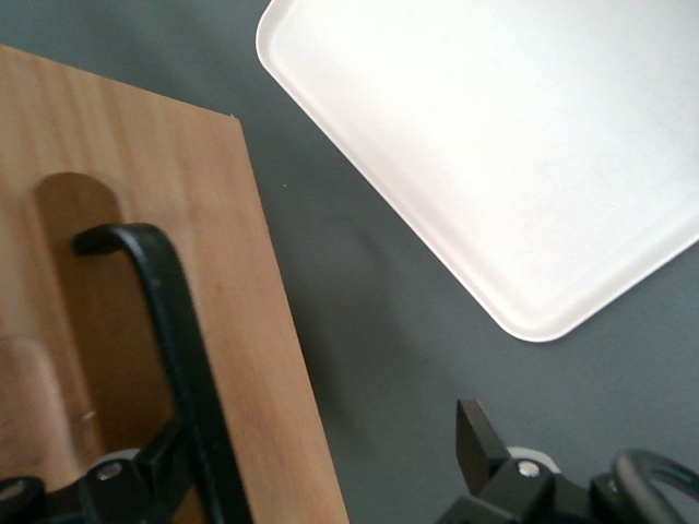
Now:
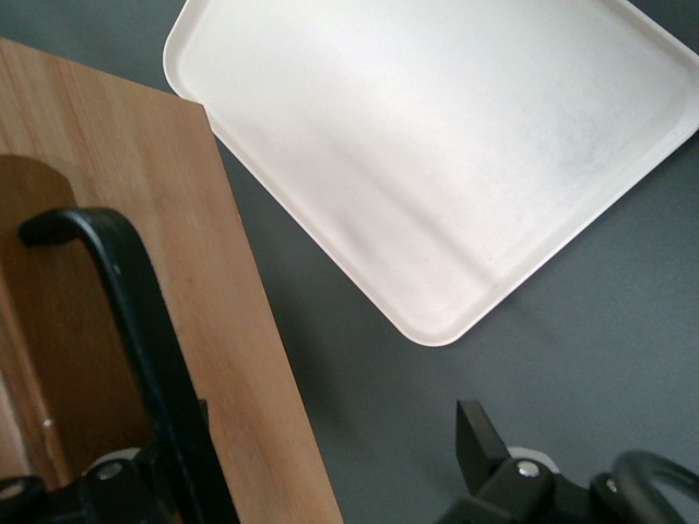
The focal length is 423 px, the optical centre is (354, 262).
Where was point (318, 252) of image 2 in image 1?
[410, 240]
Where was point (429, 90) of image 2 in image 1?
[548, 72]
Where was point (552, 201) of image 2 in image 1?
[681, 193]
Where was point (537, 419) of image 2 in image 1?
[646, 425]
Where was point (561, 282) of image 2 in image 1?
[685, 280]
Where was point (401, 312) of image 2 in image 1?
[498, 305]
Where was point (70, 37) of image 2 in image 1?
[156, 15]
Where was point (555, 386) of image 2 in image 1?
[669, 391]
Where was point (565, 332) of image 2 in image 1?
[685, 333]
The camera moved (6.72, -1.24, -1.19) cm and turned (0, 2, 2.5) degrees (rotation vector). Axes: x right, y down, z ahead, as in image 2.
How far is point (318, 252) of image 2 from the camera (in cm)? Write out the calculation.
Same point in image 1: (410, 240)
Lens distortion: small
With the camera's turn undone = (410, 240) rotated by (0, -2, -2.5) degrees = (394, 238)
Disparity in x = 394 - 318 = 76 px
Pixels from centre = 394 - 354 = 40 px
Depth = (focal length * move right - pixels from centre * move ahead) / disparity = (423 * 6.72 - 40 * (-1.19)) / 76 = (2842.56 - (-47.6)) / 76 = 2890.16 / 76 = 38.0 cm
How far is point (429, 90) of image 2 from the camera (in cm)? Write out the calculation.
Same point in image 1: (548, 72)
Lens distortion: small
With the camera's turn undone = (548, 72) rotated by (0, -2, -2.5) degrees = (522, 67)
Disparity in x = 522 - 429 = 93 px
Pixels from centre = 522 - 354 = 168 px
Depth = (focal length * move right - pixels from centre * move ahead) / disparity = (423 * 6.72 - 168 * (-1.19)) / 93 = (2842.56 - (-199.92)) / 93 = 3042.48 / 93 = 32.7 cm
